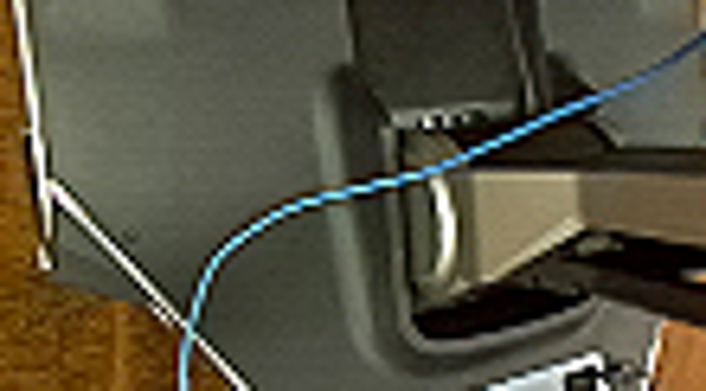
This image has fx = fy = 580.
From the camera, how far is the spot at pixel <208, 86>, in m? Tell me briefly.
Estimated at 0.396 metres.

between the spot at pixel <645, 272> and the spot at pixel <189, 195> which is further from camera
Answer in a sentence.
The spot at pixel <189, 195> sits farther back.

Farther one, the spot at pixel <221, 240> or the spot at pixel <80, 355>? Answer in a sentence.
The spot at pixel <80, 355> is the more distant one.

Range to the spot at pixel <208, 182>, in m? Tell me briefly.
0.389 metres or so.

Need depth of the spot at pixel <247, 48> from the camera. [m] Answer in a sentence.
I'd estimate 0.407 metres.

